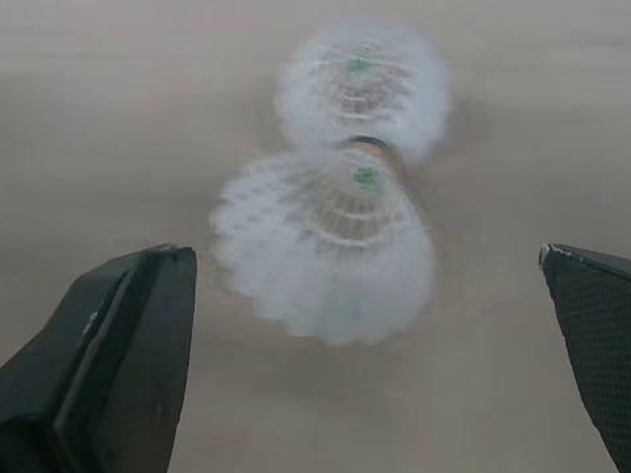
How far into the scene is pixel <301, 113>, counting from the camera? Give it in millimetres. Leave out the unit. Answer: 210
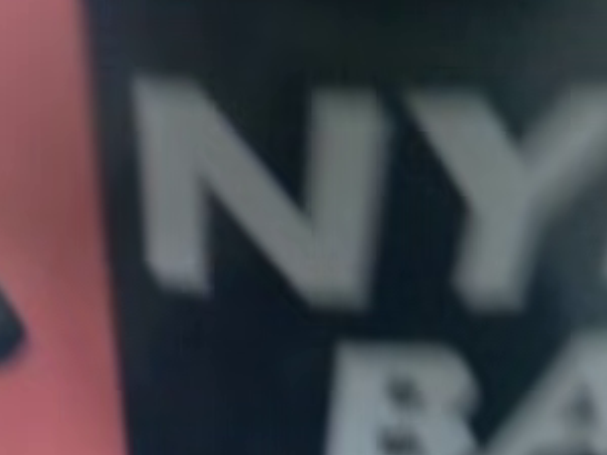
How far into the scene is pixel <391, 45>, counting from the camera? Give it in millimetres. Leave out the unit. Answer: 39
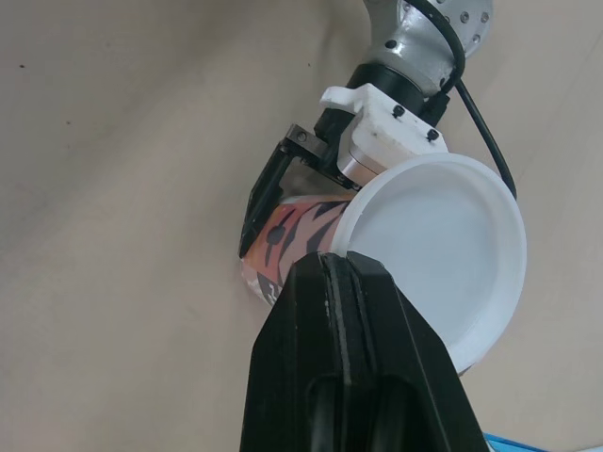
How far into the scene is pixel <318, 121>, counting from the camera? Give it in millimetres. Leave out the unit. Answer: 202
